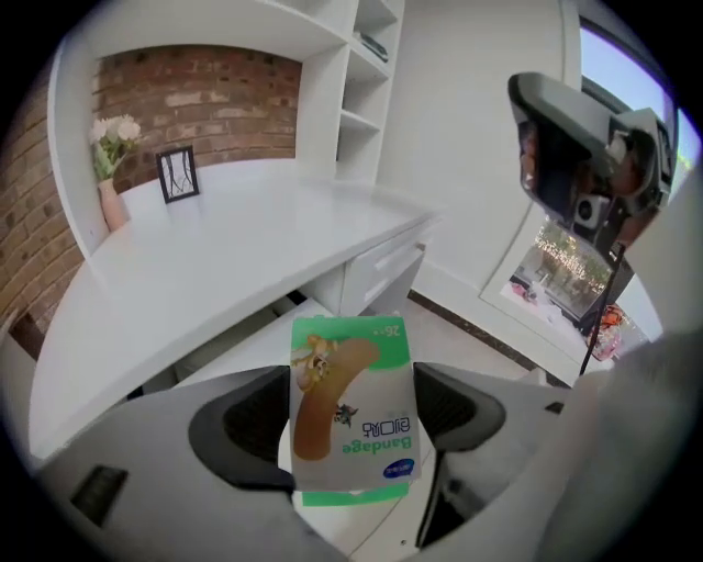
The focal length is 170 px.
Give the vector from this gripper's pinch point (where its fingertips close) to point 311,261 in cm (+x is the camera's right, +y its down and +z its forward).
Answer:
(-4.4, -7.0, 3.3)

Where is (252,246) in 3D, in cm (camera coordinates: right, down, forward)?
(-10.2, -3.5, 15.2)

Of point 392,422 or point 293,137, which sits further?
point 293,137

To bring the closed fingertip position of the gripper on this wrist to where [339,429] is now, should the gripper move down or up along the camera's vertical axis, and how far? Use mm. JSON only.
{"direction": "down", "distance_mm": 38}

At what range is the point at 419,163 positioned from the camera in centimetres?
76.8

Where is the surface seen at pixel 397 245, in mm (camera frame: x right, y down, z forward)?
(79, -64, 286)

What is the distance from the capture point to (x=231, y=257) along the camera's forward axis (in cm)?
13.5

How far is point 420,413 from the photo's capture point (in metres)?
0.088

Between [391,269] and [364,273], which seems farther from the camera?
[391,269]

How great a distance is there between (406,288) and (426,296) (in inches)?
15.51

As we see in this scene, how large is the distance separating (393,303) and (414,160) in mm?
823

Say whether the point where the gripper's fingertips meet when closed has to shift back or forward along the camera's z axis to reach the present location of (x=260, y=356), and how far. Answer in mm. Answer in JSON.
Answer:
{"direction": "forward", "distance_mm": 61}

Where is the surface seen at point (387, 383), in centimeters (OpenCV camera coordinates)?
(2.3, 6.7, 9.7)

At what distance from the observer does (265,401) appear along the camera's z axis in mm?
71

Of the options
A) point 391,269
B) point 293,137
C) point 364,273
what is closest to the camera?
point 364,273

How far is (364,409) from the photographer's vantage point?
8.8cm

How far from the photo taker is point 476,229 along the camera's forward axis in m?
0.749

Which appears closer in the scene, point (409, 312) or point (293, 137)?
point (293, 137)

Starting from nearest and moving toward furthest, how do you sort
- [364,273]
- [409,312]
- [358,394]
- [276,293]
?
1. [358,394]
2. [276,293]
3. [364,273]
4. [409,312]

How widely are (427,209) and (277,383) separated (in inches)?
19.81

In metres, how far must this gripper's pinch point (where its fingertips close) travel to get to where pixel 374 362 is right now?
0.010

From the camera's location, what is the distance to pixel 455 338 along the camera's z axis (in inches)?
37.40

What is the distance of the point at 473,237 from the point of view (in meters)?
0.774

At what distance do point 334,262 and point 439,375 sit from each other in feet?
0.425

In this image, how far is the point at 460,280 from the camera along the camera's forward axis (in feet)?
3.013

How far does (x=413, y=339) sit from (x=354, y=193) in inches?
33.81

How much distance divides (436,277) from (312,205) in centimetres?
96.2
